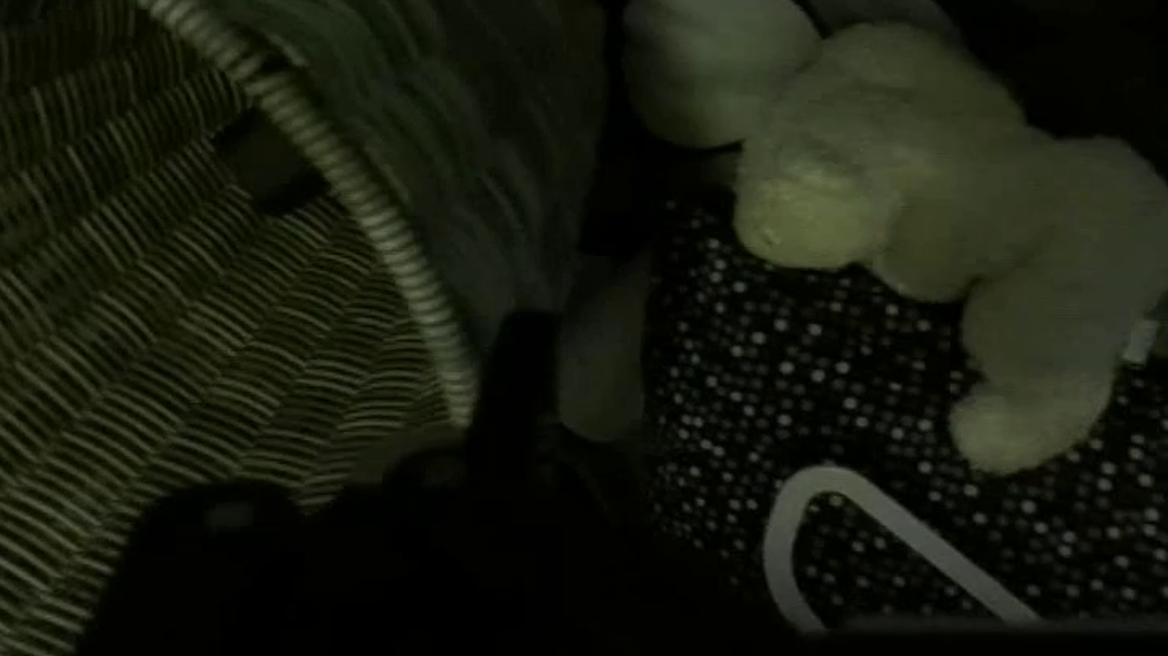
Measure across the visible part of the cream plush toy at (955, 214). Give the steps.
Physical size ≈ 15.4 cm
Endpoints: (803, 69), (1117, 369)
Size in the image = √((1117 − 803)² + (369 − 69)²) = 434 px
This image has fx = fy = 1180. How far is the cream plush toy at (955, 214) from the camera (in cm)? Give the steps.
Depth = focal length × physical size / size in the image = 1180 × 15.4 / 434 = 41.9 cm
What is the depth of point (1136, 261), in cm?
41.6
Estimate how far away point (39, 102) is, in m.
0.45
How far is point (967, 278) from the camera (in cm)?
43.3
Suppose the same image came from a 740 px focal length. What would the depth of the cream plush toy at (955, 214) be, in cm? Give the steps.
Depth = focal length × physical size / size in the image = 740 × 15.4 / 434 = 26.3 cm
